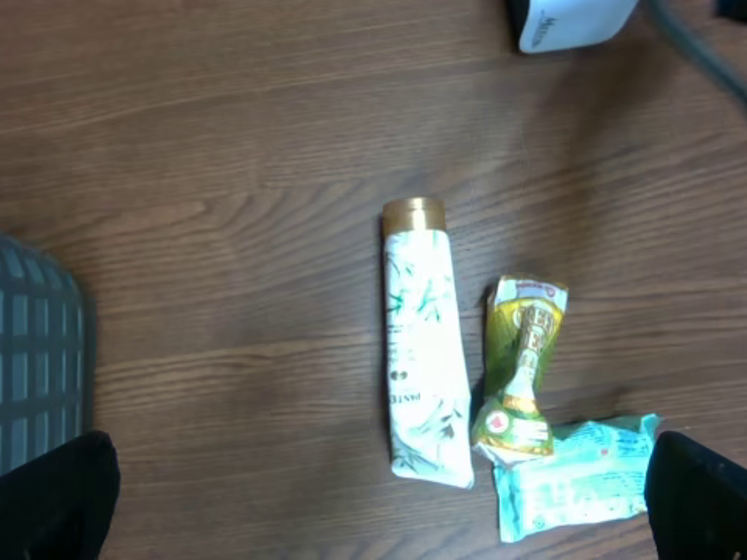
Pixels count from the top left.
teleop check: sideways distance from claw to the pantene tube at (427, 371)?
Right: 39 millimeters

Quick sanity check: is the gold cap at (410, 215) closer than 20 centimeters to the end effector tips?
No

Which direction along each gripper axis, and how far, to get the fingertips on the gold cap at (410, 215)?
Right: 28 millimeters, down: 49 millimeters and forward: 289 millimeters

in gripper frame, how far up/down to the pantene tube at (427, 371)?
Down: 143 millimeters

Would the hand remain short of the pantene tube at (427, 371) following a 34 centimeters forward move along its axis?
No

